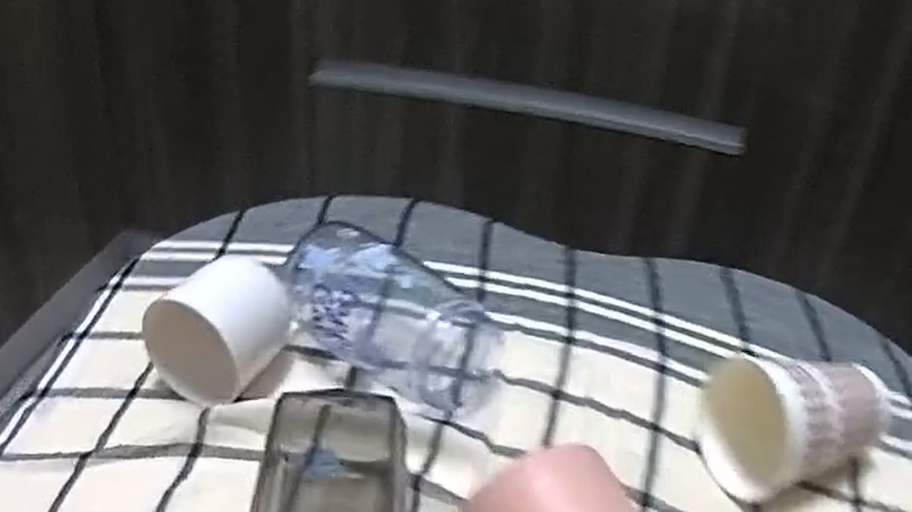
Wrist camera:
Query: For someone facing the lens head-on, which arm, right or left, could reach the paper cup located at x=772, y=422 without crossing their body?
Result: left
Query: If this image were split down the middle into two tiles, which tile would hold the paper cup, left or right?
Result: right
